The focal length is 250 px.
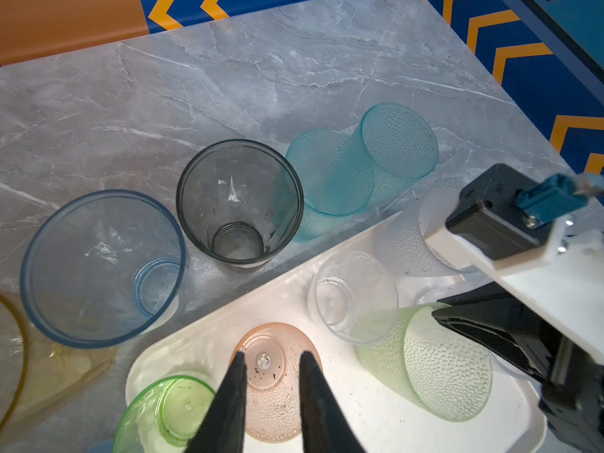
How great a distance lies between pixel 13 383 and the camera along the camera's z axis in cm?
10.7

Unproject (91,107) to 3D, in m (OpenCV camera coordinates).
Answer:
(-0.270, -0.143, 0.294)

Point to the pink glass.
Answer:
(274,408)

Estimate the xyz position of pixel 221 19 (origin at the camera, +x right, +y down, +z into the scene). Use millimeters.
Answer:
(-141, -335, 420)

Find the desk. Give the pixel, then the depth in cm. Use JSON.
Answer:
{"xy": [156, 98], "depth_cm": 32.1}

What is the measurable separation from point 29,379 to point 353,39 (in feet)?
1.825

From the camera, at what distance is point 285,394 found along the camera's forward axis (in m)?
0.237

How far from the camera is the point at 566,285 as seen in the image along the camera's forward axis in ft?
0.443

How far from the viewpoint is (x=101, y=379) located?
0.722 ft

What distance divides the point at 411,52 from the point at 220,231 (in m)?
0.462

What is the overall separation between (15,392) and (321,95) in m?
0.425

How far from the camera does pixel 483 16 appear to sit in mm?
548

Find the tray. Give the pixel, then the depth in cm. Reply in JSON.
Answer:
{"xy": [363, 412], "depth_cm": 27.4}

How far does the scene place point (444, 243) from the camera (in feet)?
0.491

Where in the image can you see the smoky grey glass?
(238, 196)

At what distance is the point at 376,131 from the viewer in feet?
0.811

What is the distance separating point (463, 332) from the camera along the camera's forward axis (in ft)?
0.700

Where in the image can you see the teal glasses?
[332, 176]

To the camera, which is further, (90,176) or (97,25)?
(97,25)

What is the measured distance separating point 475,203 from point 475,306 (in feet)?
0.348

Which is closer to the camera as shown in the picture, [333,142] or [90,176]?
[333,142]
